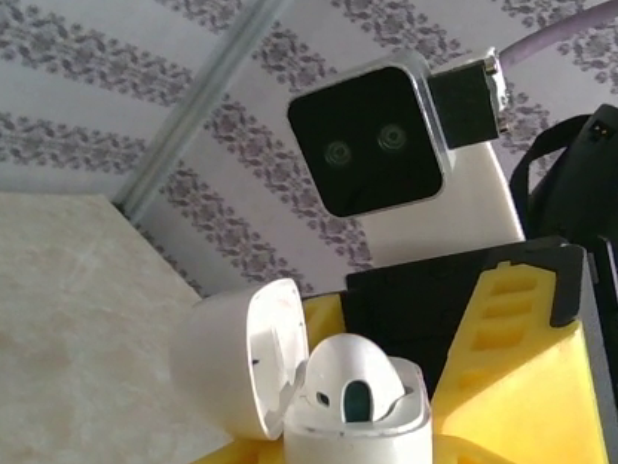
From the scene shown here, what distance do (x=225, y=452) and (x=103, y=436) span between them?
1.727 feet

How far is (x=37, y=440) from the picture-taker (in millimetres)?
504

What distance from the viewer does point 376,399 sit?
7.6 centimetres

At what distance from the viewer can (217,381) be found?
82 mm

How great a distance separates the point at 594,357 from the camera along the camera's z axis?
11.7cm

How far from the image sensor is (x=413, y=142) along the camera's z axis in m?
0.172

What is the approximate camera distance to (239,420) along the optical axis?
8.3cm

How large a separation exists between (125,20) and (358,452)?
775mm

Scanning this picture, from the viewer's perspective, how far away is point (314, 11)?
0.873 meters

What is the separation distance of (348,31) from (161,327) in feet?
1.600

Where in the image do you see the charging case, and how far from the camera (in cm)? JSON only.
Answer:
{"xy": [351, 451], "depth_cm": 7.0}

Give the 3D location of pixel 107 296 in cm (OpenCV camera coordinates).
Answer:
(-24.5, 7.9, 73.1)

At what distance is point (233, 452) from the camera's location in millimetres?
82

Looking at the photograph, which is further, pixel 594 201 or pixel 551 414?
pixel 594 201

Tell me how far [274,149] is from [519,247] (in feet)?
2.513

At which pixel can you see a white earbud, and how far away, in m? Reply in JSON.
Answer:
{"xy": [354, 391], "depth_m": 0.076}

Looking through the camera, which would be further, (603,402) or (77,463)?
(77,463)

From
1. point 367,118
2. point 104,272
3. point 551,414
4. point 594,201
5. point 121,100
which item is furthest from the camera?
point 121,100

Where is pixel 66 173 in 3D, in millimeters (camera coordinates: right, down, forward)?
(-344, -83, 861)
